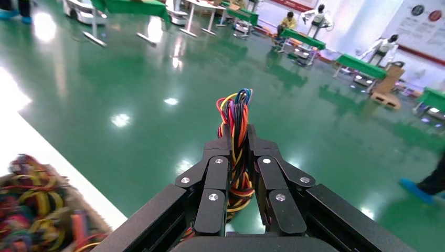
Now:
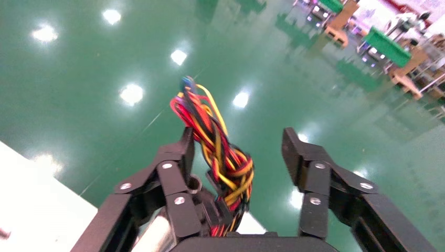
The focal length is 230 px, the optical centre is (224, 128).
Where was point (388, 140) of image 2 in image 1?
out of view
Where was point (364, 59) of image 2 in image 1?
[424, 120]
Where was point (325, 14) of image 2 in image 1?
[369, 82]
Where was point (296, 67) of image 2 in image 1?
[347, 134]
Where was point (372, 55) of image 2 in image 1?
[433, 115]
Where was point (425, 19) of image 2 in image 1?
out of view
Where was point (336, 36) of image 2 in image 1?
[385, 100]
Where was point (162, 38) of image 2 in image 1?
[218, 119]
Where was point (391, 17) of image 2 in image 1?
[444, 75]
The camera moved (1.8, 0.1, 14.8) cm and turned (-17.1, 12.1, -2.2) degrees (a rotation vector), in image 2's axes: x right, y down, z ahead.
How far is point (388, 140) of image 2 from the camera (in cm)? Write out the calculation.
Same point in image 1: out of view, so can't triangulate
Depth by eye ~ 268.5 cm
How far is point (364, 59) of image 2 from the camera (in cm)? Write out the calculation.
Same point in image 1: (424, 120)
Lens distortion: small
With the camera's turn undone = (424, 120) rotated by (17.1, -12.1, 2.2) degrees = (359, 61)
Disparity in x = 359 - 364 = -5 px, too small to triangulate
Depth by eye ~ 419.4 cm
